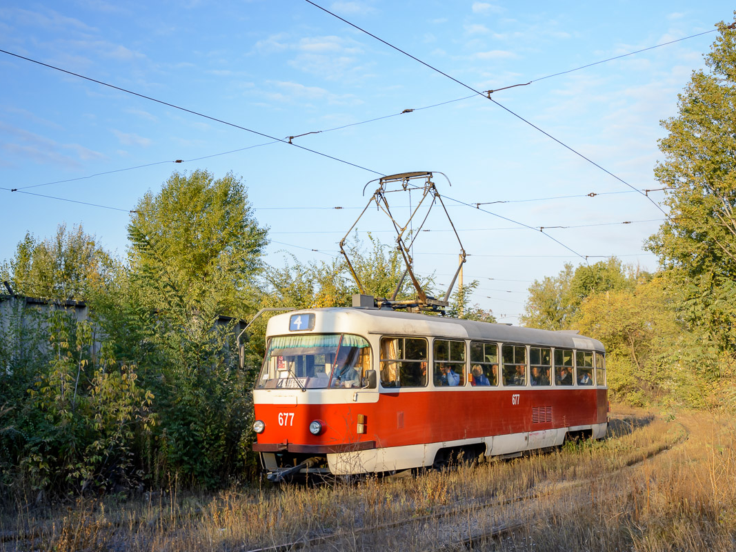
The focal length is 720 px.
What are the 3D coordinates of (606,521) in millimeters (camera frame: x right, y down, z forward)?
(2391, 2464, 7213)

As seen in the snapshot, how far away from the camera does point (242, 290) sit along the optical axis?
31.2 meters

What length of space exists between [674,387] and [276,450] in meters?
15.1

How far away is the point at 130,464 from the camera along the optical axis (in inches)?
413

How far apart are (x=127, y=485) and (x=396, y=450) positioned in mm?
3917

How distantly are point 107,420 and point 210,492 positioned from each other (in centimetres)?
190

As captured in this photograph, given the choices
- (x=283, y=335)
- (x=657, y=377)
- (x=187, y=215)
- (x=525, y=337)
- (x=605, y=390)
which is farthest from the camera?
(x=187, y=215)

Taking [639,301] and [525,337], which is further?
[639,301]

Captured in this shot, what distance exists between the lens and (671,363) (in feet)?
67.8

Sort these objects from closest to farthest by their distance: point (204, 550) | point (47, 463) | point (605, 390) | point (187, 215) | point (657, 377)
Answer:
point (204, 550) < point (47, 463) < point (605, 390) < point (657, 377) < point (187, 215)

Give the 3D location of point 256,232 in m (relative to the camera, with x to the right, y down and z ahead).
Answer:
(-6.60, -2.60, 43.24)

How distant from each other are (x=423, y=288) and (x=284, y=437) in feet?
47.4

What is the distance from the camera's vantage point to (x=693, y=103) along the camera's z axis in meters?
21.2

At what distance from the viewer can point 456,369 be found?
40.5ft

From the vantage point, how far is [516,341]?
14.2 metres

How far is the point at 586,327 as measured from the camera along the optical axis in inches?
1608

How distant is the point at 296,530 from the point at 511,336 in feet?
24.2

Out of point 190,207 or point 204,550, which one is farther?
point 190,207

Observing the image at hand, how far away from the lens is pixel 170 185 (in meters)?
43.2

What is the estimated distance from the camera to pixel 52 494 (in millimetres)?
9865

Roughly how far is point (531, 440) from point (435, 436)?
141 inches

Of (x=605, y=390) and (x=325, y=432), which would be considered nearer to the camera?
(x=325, y=432)

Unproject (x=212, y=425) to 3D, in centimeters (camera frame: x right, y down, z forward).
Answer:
(-242, 233, 1136)
